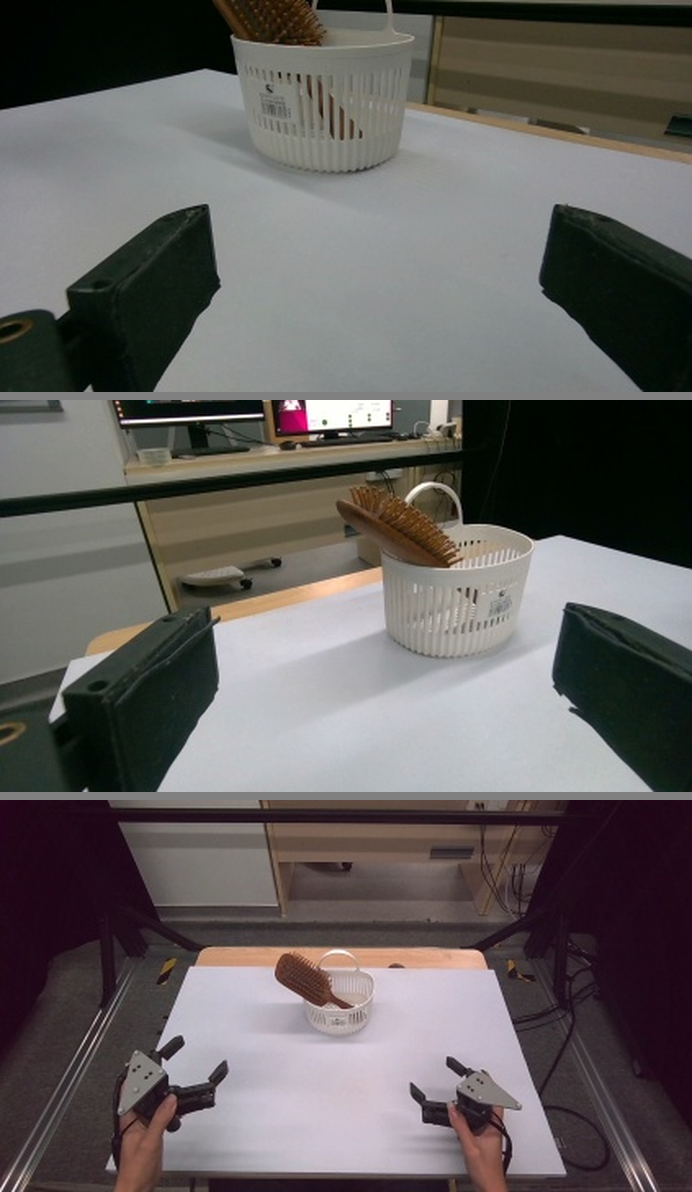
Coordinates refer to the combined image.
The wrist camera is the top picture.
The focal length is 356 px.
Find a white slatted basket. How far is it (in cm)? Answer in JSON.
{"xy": [325, 105], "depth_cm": 26.7}
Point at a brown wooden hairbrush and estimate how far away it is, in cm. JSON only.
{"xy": [272, 20], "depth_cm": 30.4}
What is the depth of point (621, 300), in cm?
7.0
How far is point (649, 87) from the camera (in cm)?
108.8
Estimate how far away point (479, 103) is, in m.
1.418
